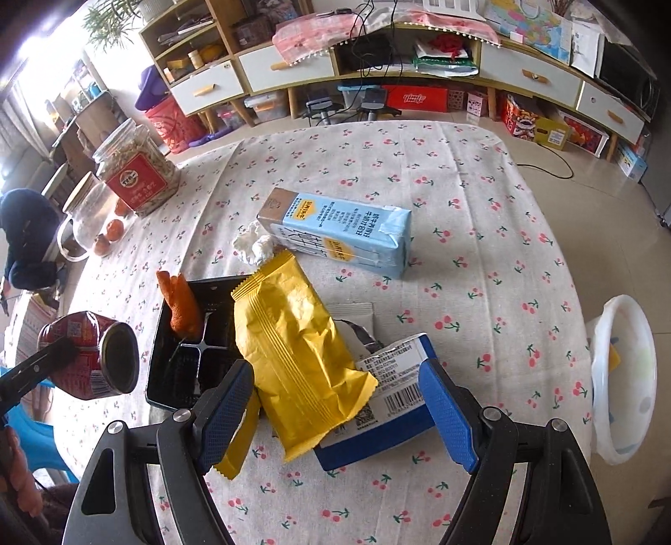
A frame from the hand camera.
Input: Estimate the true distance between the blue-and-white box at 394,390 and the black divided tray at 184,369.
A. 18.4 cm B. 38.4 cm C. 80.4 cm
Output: A.
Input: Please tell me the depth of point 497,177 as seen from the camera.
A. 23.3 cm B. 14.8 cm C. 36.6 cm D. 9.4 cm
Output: A.
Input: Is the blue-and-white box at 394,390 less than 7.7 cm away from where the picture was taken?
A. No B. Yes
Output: A.
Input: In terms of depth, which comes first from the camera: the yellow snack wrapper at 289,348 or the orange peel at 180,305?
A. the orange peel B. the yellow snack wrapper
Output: B.
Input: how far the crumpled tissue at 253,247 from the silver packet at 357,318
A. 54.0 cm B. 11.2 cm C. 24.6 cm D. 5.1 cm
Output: B.
